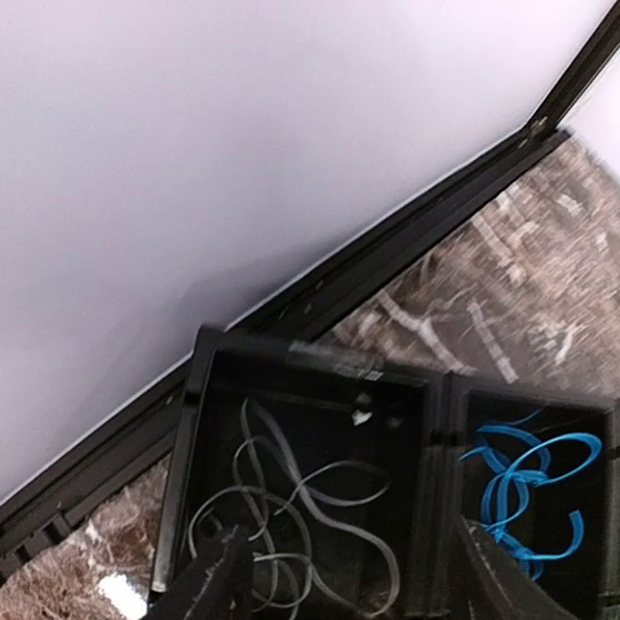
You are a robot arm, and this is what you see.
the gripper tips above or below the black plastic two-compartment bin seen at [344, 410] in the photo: Below.
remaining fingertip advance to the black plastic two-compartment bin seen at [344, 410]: 16.0 centimeters.
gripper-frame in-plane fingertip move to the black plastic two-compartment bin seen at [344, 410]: Left by 0.1 centimeters, down by 7.8 centimeters.
